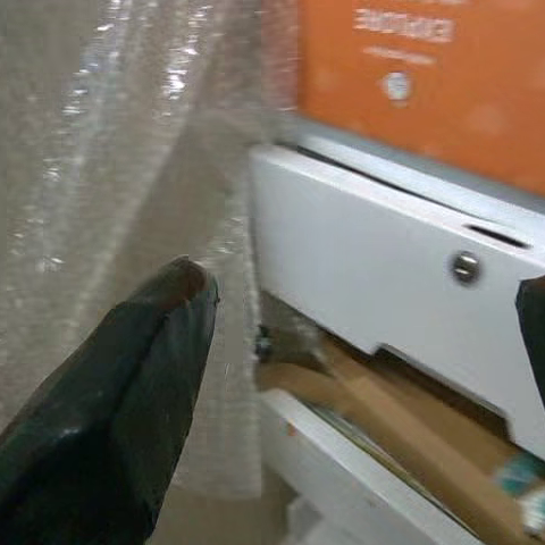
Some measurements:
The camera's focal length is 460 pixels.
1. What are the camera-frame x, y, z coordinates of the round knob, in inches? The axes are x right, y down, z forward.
(3.2, -0.1, 11.1)
